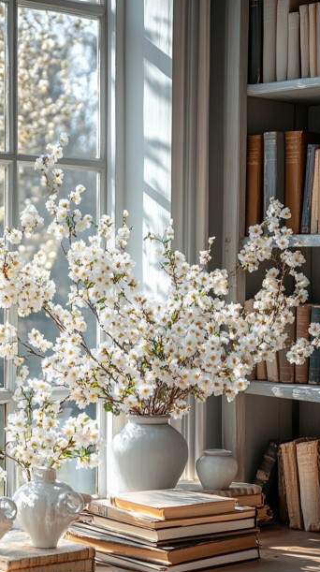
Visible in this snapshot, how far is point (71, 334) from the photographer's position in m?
2.53

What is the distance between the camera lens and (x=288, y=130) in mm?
3021

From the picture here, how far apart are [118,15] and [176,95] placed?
1.07ft

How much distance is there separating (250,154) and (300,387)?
26.4 inches

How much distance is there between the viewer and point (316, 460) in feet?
9.05

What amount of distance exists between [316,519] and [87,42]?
1488 millimetres

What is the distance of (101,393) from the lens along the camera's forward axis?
252 cm

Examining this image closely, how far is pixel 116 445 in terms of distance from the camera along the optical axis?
8.43 feet

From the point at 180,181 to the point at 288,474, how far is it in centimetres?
87

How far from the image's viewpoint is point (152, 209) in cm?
290

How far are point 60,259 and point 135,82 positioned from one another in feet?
1.85

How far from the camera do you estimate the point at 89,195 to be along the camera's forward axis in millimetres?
2947

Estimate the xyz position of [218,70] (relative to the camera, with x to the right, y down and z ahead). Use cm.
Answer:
(17, -62, 298)

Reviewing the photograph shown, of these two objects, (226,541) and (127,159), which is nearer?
(226,541)

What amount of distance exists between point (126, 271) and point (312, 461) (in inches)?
29.7

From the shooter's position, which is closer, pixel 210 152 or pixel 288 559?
pixel 288 559

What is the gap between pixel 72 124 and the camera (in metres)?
2.91

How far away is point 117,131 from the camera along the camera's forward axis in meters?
2.96

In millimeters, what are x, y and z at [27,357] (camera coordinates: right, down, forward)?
(-362, 194, 2762)

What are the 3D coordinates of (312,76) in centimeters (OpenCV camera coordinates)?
(41, -56, 275)
